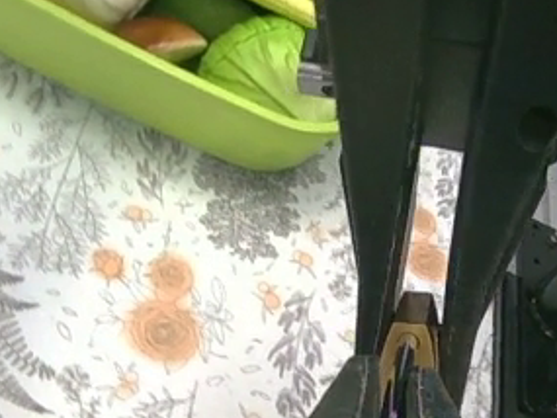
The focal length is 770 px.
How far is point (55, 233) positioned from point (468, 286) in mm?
376

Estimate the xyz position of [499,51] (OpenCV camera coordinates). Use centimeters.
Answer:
(4.1, -2.9, 14.1)

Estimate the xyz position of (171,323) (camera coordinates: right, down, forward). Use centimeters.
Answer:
(-6.5, 7.1, 48.4)

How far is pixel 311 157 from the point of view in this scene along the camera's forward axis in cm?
62.0

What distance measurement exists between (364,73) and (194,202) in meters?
0.404

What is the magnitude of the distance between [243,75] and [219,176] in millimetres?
82

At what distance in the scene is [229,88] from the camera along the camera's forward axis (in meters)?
0.533

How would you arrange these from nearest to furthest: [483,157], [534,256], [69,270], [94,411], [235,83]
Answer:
[483,157]
[94,411]
[69,270]
[235,83]
[534,256]

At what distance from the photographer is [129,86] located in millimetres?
530

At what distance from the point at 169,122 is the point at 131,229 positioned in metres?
0.083

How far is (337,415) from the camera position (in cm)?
10.9

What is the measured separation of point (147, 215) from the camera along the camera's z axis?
528 mm

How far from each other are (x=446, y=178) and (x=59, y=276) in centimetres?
34.1

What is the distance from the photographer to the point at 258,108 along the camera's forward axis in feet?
1.669

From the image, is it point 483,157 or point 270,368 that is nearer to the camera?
point 483,157

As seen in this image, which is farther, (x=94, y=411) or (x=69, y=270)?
(x=69, y=270)

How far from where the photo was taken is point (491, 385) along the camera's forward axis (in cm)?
54.3

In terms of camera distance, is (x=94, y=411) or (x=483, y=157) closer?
(x=483, y=157)

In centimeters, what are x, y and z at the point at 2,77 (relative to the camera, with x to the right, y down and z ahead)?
(-18.2, -8.7, 55.8)

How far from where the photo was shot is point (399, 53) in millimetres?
148

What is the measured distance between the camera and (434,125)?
0.659 ft

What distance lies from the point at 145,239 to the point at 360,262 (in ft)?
1.185

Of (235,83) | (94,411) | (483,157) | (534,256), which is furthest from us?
(534,256)
